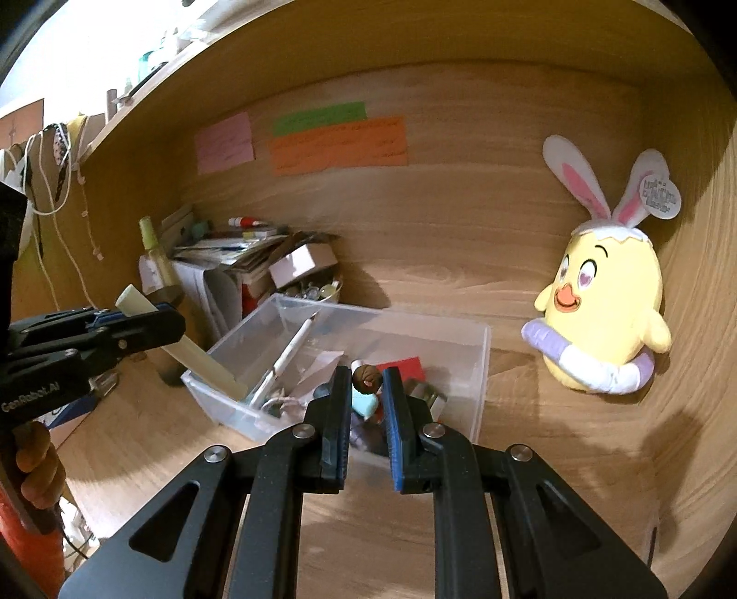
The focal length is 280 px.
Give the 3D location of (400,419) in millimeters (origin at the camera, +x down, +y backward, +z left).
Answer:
(36, -85, -12)

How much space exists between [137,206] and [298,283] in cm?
36.6

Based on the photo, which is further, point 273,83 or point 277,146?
point 277,146

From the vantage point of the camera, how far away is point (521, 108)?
232 mm

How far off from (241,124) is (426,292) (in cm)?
39.9

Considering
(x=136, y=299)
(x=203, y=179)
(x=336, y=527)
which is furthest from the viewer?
(x=203, y=179)

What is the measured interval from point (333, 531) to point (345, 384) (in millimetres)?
163

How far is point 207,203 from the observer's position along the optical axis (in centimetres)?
46.1

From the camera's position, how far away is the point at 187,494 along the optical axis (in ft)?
0.166

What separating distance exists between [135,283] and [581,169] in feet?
2.288

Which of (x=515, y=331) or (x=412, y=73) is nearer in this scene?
(x=412, y=73)

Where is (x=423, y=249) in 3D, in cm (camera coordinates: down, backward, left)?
(-7.8, -37.7, -8.1)

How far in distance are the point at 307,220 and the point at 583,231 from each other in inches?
14.59

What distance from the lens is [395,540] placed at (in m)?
0.161

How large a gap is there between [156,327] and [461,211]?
34.0 centimetres

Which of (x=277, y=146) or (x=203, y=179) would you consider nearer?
(x=277, y=146)

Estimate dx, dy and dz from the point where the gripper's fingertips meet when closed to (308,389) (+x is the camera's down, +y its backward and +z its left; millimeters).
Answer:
(52, -163, 60)

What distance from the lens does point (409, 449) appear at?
73 mm

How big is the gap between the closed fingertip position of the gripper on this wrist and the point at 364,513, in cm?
14.1

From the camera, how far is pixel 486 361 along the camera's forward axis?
217 mm

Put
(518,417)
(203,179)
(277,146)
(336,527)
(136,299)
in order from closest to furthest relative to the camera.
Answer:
(136,299) < (336,527) < (518,417) < (277,146) < (203,179)

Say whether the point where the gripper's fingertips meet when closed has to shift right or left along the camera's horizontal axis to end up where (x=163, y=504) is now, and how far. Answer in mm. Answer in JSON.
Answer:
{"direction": "left", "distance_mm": 50}

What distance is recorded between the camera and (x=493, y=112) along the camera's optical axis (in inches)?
9.82

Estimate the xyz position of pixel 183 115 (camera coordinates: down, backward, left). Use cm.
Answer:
(-30.5, -31.0, 28.9)

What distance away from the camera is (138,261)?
0.407m

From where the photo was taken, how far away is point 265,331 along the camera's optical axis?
334 mm

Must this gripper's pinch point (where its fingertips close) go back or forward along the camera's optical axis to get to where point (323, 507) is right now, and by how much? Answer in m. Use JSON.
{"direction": "forward", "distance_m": 0.061}
